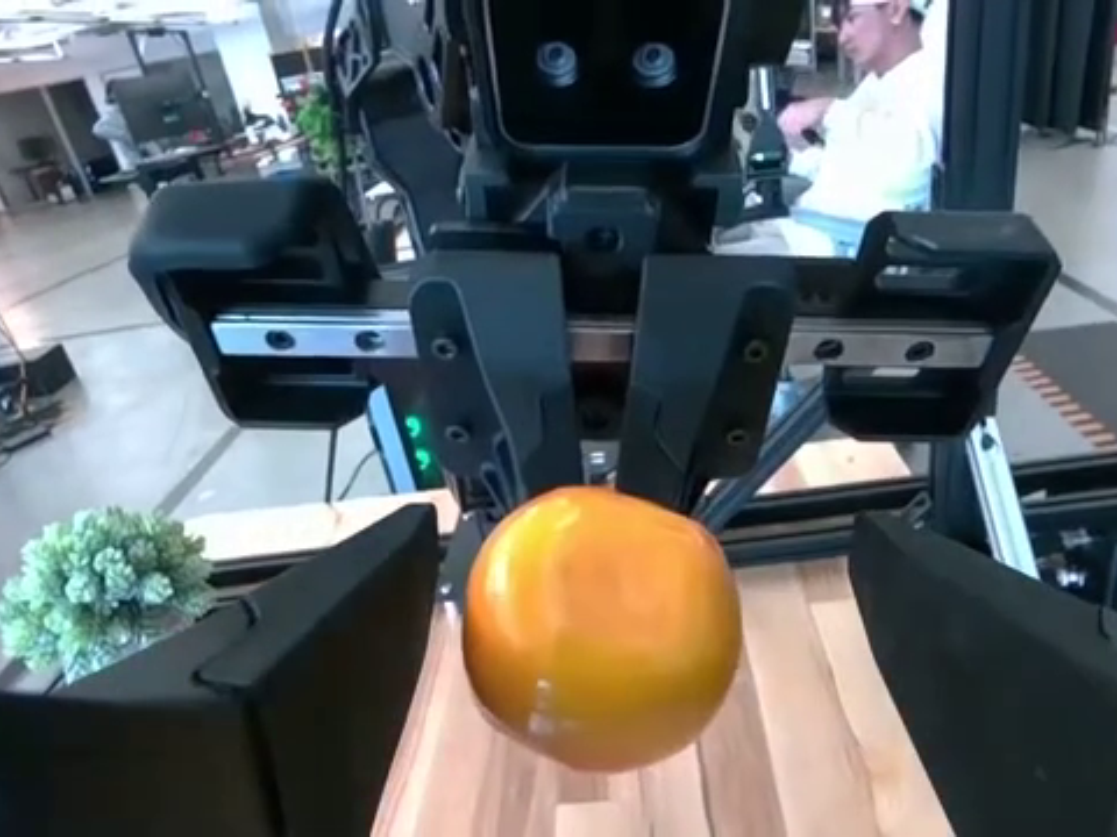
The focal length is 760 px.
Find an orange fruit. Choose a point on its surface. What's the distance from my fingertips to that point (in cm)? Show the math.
Where the fingertips would meet: pixel (649, 557), depth ~ 11.0 cm
Orange fruit: pixel (603, 601), depth ~ 8.0 cm
Ahead = object depth - fingertip depth = 8.0 - 11.0 = -3.0 cm
Right of the fingertips ~ -0.8 cm
Down from the fingertips ~ -0.1 cm
Straight-line distance = sqrt(ahead**2 + right**2 + down**2) = sqrt((-3.0)**2 + (-0.8)**2 + (-0.1)**2) = 3.1 cm
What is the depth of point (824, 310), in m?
0.167
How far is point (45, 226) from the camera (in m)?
5.753
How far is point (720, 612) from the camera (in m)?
0.083
